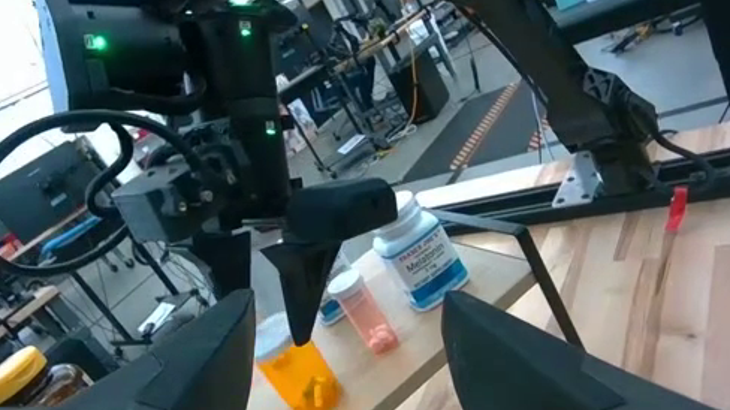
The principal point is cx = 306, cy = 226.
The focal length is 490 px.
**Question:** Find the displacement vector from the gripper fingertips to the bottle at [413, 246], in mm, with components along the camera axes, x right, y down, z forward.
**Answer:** (69, -4, 249)

